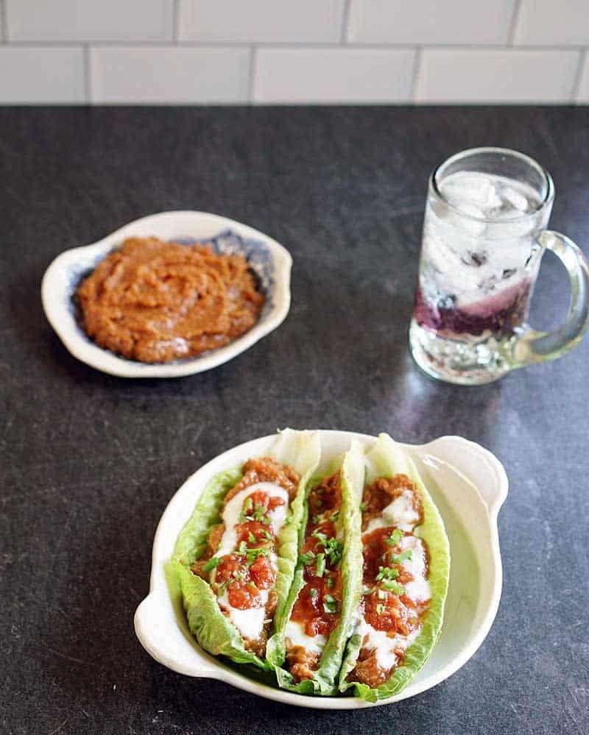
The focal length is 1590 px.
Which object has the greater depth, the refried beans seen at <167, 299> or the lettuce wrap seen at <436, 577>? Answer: The refried beans
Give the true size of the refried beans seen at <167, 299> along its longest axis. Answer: 11.7 cm
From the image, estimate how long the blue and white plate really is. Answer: 16.2 cm
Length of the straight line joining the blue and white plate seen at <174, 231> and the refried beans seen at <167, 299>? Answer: 7.7 cm
